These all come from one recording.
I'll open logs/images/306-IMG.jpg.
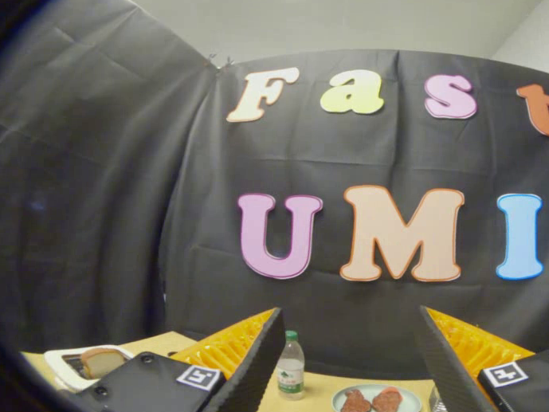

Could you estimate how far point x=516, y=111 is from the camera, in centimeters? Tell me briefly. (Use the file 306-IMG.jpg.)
Point x=516, y=111 lies at roughly 55.9 centimetres from the camera.
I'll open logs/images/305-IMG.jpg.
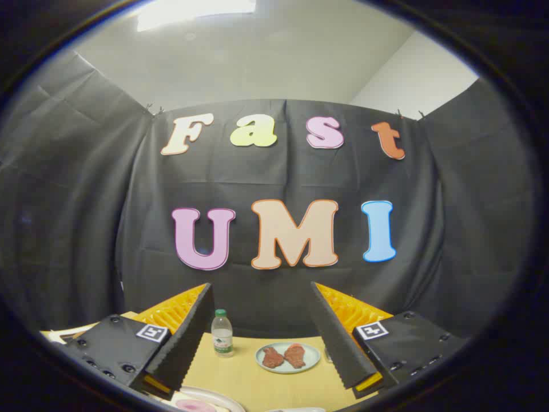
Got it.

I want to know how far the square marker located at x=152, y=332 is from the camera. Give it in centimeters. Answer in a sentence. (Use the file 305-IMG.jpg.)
The square marker located at x=152, y=332 lies at roughly 5.2 centimetres from the camera.
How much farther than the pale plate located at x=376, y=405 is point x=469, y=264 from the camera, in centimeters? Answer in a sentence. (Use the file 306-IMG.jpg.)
From the camera, point x=469, y=264 is more distant than the pale plate located at x=376, y=405 by 18.0 centimetres.
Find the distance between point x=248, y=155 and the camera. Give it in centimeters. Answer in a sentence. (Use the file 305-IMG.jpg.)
From where the picture was taken, point x=248, y=155 is about 84.5 centimetres away.
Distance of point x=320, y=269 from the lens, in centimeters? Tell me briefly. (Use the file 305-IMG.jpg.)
The depth of point x=320, y=269 is 70.0 centimetres.
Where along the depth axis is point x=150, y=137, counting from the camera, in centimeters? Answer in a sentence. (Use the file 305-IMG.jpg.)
From the look of it, point x=150, y=137 is 90.0 centimetres from the camera.
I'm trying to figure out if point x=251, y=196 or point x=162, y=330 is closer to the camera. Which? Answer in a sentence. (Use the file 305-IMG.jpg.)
Of point x=251, y=196 and point x=162, y=330, the shallower in depth is point x=162, y=330.
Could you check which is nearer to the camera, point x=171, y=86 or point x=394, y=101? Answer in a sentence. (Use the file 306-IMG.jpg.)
Weighing point x=171, y=86 against point x=394, y=101 for camera distance, the nearer is point x=394, y=101.
